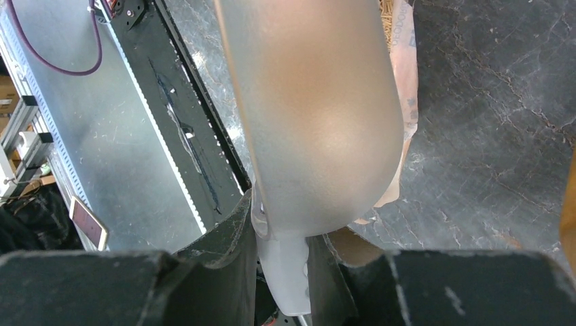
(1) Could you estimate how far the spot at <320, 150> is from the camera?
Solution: Around 0.086 metres.
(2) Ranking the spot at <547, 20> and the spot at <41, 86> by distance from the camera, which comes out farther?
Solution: Farther: the spot at <41, 86>
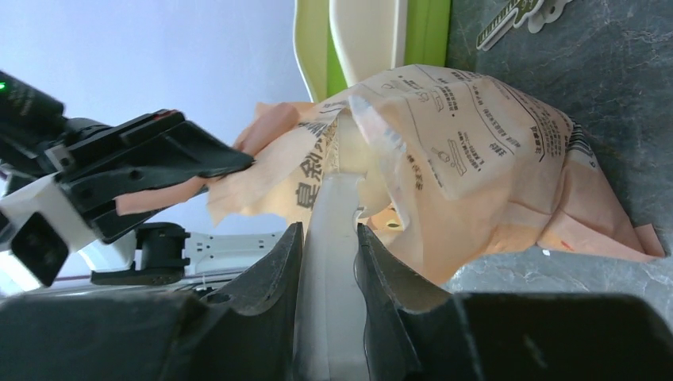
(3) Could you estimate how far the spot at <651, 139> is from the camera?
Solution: Around 0.211 metres.
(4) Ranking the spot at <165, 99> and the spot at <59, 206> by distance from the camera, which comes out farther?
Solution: Farther: the spot at <165, 99>
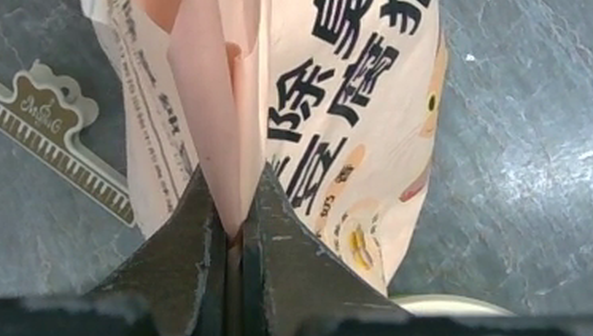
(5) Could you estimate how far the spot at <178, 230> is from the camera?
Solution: Around 0.102 metres.
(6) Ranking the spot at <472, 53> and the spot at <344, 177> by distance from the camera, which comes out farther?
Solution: Farther: the spot at <472, 53>
